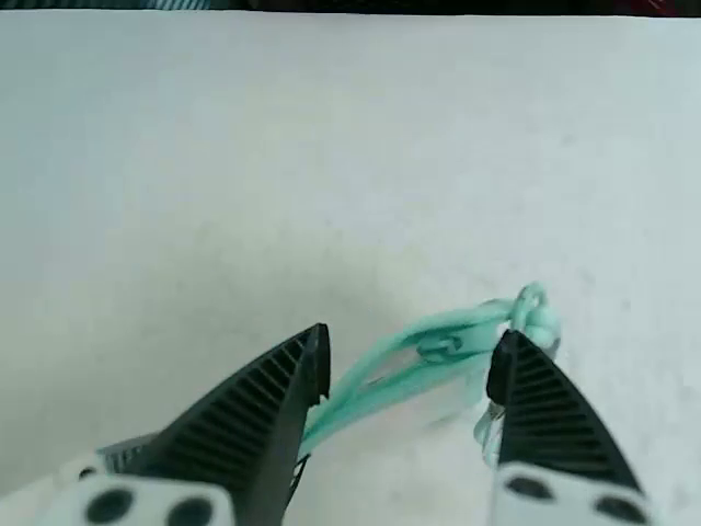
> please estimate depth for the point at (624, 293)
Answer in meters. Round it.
0.35 m
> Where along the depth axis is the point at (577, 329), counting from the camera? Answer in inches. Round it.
14 in
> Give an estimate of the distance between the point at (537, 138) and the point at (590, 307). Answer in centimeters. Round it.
14 cm
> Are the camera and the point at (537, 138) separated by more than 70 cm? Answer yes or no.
no
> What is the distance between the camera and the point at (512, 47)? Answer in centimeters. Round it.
44 cm
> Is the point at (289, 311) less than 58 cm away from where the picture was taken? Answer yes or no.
yes
